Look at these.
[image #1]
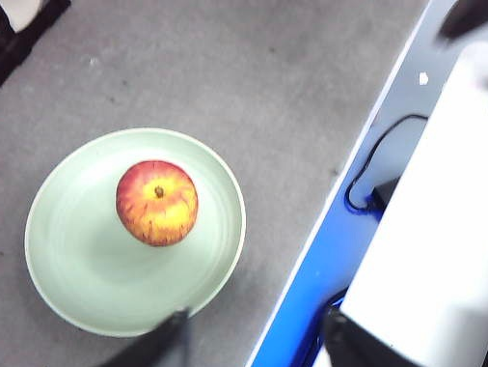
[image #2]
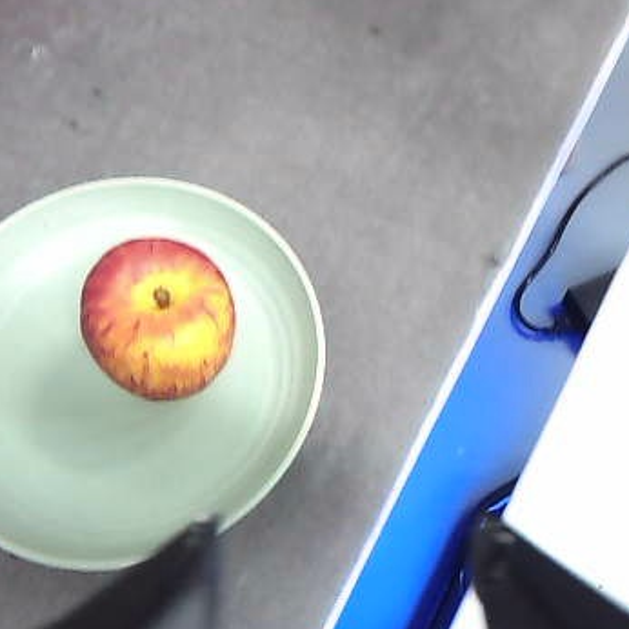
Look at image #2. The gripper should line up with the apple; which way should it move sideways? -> left
